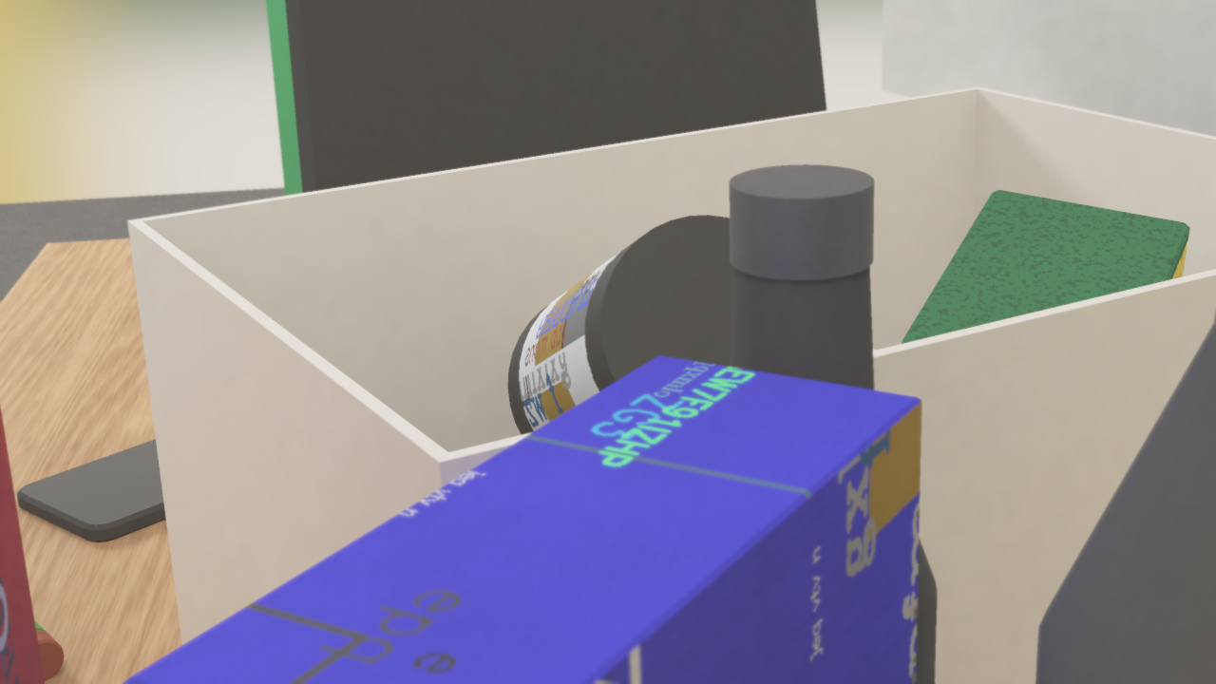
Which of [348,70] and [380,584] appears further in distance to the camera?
[348,70]

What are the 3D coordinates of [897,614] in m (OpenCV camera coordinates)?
(0.054, 0.051, 0.326)

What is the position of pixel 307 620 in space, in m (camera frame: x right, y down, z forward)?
(-0.043, 0.039, 0.246)

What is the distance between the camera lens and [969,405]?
45.9 centimetres

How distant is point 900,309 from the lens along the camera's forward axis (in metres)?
0.779

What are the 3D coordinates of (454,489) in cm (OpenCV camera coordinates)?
(-2.5, 2.5, 28.8)

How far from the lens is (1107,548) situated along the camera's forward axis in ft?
0.822

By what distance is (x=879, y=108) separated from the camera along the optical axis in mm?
743

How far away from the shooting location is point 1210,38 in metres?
4.749

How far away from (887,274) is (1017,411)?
0.306 metres

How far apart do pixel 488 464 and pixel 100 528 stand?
49.8 centimetres

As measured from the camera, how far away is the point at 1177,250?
58.2 cm

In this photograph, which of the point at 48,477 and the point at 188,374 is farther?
the point at 48,477

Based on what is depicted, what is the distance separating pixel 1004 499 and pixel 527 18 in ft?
2.430

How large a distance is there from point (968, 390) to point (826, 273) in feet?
0.394

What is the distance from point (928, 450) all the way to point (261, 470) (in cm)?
19.4

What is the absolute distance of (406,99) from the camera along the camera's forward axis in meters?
1.135

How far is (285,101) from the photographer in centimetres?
298.7

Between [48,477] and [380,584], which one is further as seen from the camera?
[48,477]

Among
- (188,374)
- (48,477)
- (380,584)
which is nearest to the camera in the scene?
(380,584)

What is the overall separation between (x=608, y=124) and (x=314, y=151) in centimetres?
19.4

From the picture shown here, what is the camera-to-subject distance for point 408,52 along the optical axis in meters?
1.137

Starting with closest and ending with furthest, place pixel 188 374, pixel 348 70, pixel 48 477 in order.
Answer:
pixel 188 374
pixel 48 477
pixel 348 70
